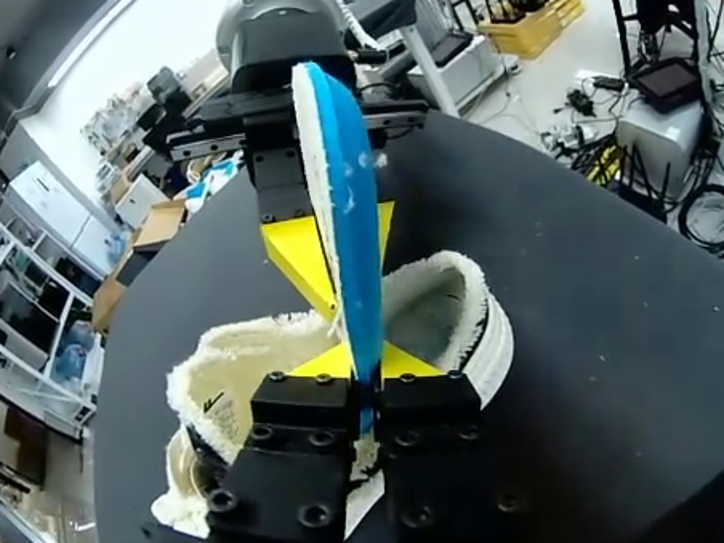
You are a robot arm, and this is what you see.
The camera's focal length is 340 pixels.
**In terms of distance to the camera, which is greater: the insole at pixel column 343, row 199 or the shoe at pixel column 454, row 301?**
The shoe.

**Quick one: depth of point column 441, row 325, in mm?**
171 millimetres.

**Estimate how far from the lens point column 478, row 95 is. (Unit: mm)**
1520 millimetres.

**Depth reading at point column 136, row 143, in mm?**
3666 millimetres.

